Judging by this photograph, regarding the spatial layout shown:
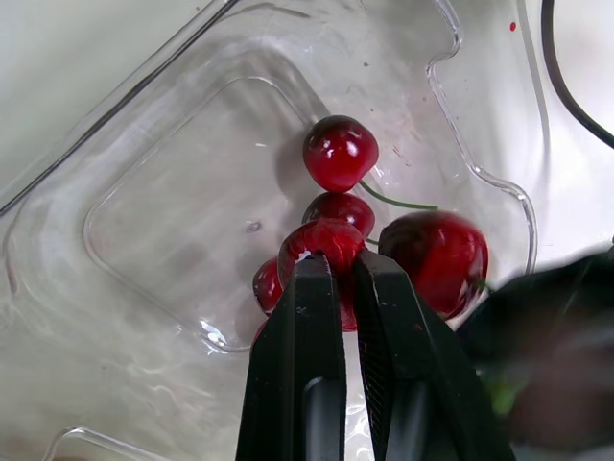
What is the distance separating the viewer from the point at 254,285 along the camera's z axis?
0.17m

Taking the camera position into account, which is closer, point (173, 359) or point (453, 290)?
point (453, 290)

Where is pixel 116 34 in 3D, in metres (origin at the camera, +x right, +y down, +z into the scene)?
(-0.064, -0.066, 0.129)

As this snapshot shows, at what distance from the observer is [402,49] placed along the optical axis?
0.17m

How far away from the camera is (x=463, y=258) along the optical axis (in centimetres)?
10.4

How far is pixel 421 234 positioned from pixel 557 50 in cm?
18.5

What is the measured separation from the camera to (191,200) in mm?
155

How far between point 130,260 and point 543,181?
244 mm

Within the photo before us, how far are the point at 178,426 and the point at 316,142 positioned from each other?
0.15 metres

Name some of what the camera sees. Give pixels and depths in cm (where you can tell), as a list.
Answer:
- cherries (320, 240): 10.2 cm
- clear bowl (144, 191)

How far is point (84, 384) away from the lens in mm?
156

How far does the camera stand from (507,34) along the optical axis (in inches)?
7.71

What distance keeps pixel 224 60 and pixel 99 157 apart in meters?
0.06

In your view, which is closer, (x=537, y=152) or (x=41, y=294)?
(x=41, y=294)

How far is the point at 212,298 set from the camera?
0.17m

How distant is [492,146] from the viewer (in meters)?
0.21

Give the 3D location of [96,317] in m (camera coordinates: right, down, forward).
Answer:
(-0.084, 0.036, 0.152)

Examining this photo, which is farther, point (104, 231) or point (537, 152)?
point (537, 152)
